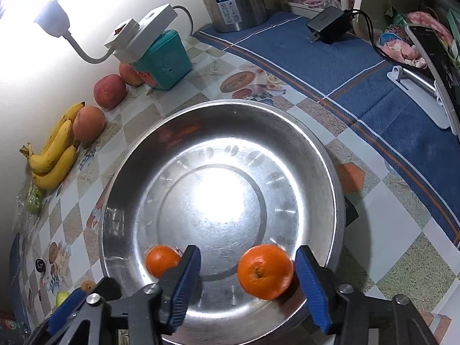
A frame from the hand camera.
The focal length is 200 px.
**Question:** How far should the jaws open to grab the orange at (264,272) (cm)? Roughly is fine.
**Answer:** Looks like 4 centimeters.

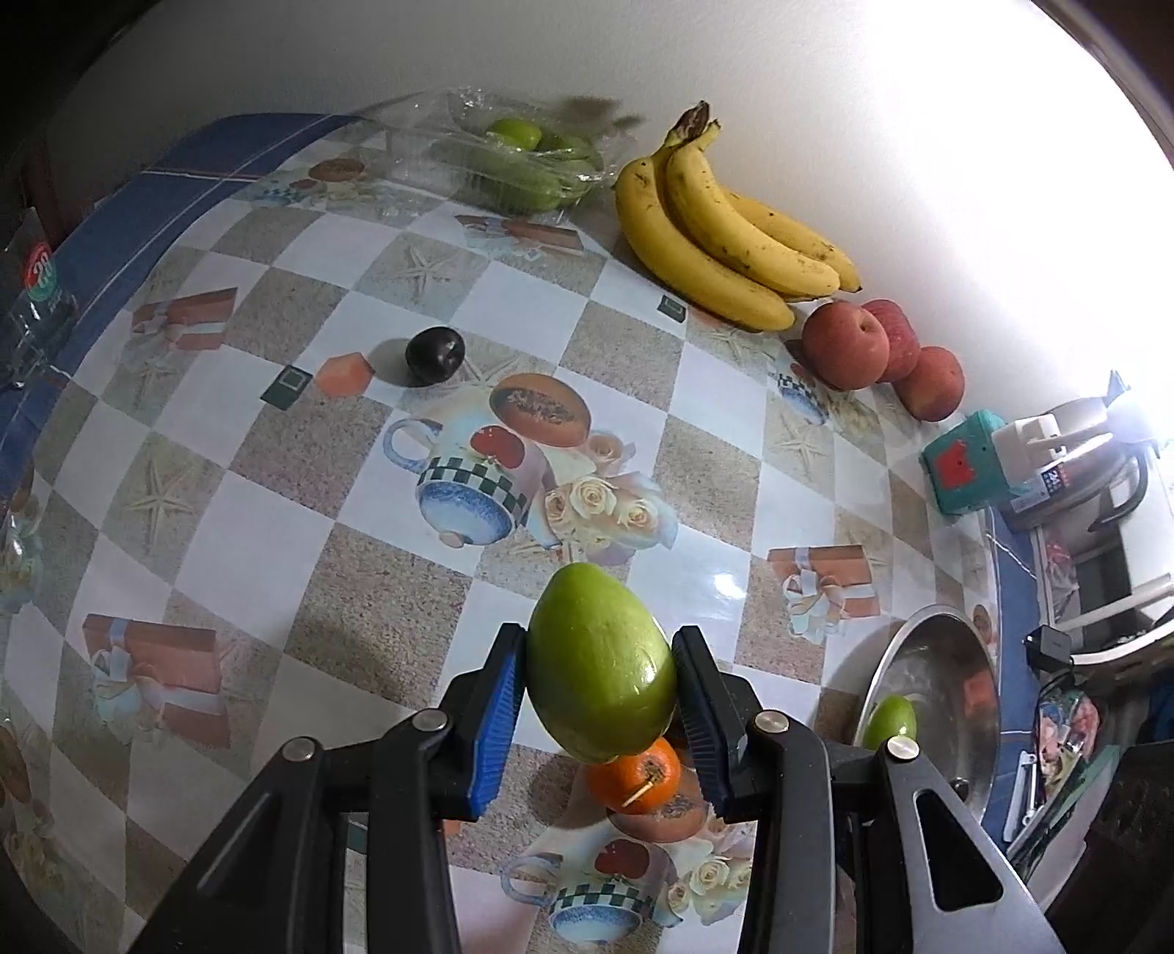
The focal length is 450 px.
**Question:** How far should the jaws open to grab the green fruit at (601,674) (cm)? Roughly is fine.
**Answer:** Looks like 4 centimeters.

